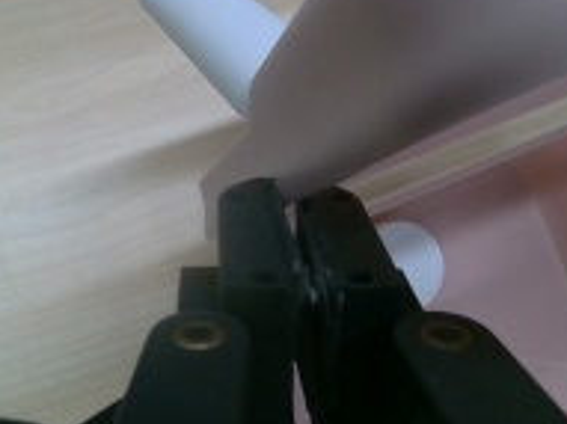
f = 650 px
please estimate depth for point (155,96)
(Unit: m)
0.323 m.

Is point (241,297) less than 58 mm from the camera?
No.

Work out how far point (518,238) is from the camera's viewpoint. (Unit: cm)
37.1 cm.

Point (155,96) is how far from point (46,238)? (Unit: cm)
9.0 cm.

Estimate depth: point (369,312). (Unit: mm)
83 mm.

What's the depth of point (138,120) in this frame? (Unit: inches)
12.6 in.

